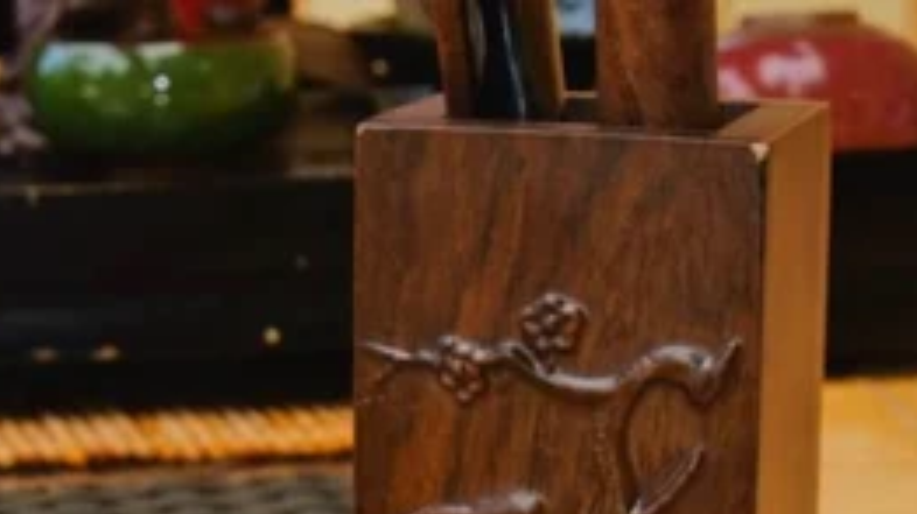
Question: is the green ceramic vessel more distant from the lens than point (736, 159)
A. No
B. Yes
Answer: B

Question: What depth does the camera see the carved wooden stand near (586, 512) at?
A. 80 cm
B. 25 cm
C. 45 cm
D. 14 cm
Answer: A

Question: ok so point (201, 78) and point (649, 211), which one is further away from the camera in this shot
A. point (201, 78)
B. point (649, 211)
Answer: A

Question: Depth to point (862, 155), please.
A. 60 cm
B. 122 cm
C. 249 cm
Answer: B

